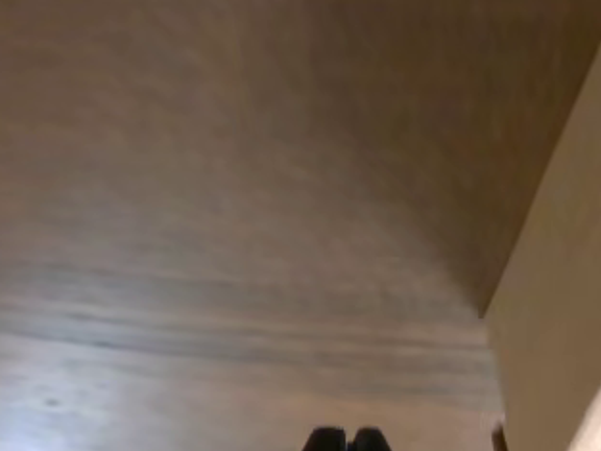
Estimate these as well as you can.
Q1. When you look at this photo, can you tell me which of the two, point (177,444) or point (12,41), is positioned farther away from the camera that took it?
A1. point (177,444)

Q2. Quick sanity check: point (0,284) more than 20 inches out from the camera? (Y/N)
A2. N

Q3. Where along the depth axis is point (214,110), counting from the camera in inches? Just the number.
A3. 8.8

